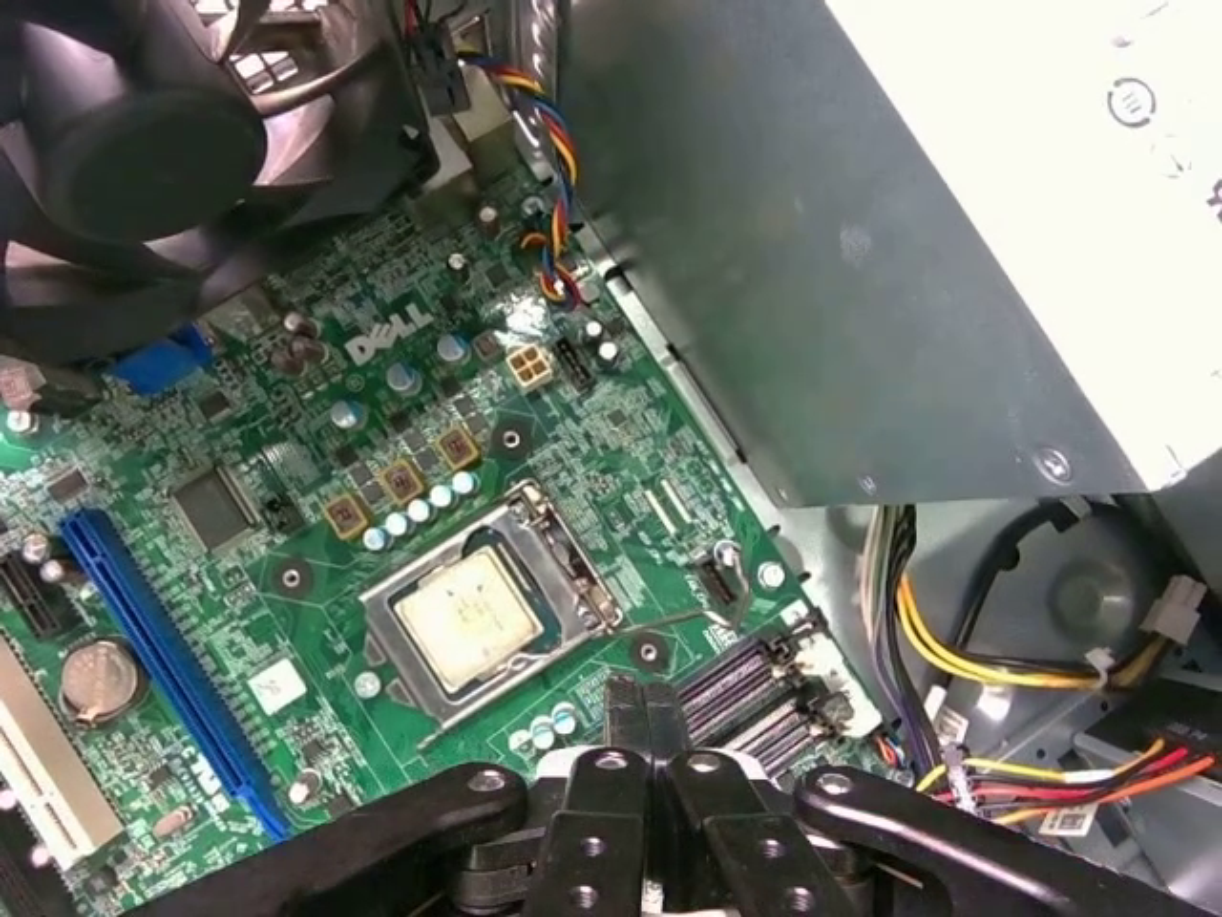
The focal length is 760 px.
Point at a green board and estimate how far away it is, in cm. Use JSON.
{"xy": [638, 486], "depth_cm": 22.9}
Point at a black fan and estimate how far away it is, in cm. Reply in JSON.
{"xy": [163, 182], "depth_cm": 12.8}
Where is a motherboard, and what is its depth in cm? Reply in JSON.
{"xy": [319, 574], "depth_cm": 22.0}
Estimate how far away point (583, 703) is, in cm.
22.4
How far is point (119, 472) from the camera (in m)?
0.22
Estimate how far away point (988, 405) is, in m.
0.11
